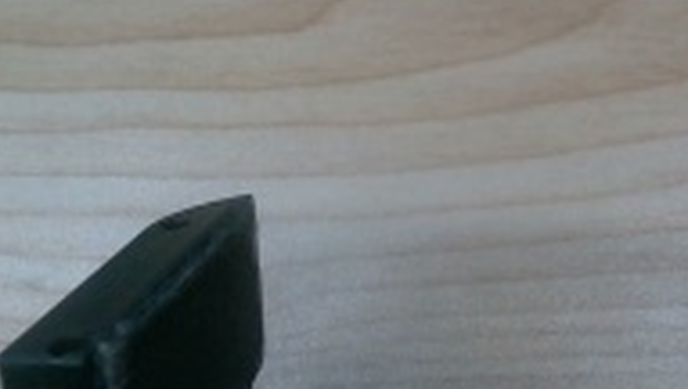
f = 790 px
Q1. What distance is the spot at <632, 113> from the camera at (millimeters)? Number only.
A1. 135

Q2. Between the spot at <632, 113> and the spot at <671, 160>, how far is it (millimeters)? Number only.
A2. 12

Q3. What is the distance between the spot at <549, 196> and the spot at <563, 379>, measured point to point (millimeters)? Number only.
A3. 33

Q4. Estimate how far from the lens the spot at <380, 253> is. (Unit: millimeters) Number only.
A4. 128

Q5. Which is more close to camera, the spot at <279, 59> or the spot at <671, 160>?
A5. spot at <671, 160>

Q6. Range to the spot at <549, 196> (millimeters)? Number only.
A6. 128

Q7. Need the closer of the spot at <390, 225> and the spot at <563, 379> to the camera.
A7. spot at <563, 379>

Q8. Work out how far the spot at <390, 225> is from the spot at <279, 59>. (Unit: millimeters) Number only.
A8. 45

